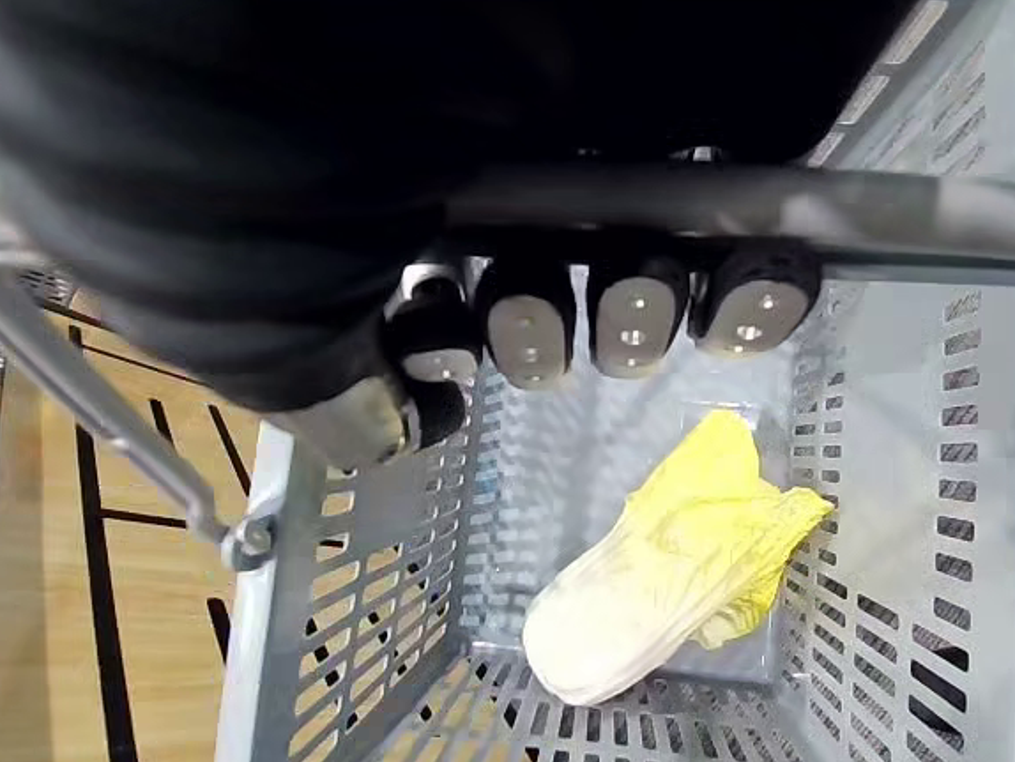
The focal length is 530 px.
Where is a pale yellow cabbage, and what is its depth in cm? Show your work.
Pixel: (669, 568)
Edges: (564, 701), (768, 483)
Apparent size = √((768 - 564)² + (701 - 483)²) = 299 px
True size ≈ 16.6 cm
Distance from the camera = focal length · true size / apparent size = 530 · 16.6 / 299 = 29.4 cm
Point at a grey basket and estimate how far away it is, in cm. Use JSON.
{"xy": [1003, 411], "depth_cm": 16.5}
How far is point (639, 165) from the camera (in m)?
0.073
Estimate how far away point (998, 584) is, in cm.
15.8
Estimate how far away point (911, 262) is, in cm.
8.2
